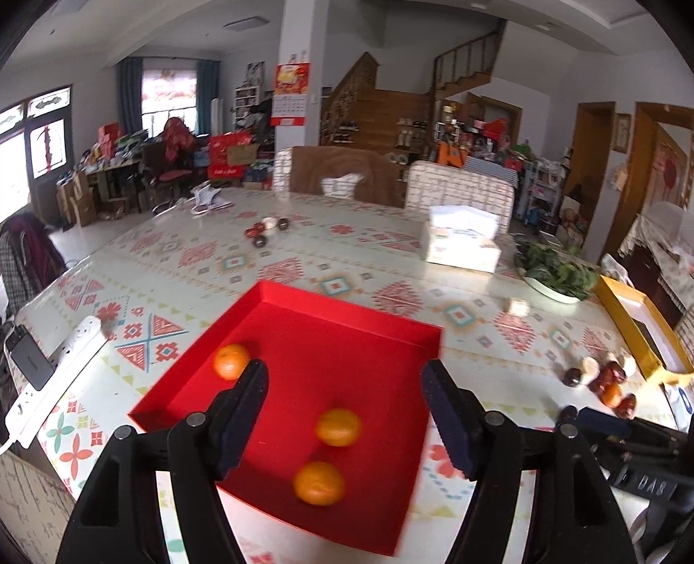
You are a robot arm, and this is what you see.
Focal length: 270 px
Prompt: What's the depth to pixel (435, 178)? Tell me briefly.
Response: 898 mm or so.

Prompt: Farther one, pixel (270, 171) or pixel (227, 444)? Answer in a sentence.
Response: It's pixel (270, 171).

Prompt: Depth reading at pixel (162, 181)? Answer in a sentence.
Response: Pixel (162, 181) sits about 2554 mm away.

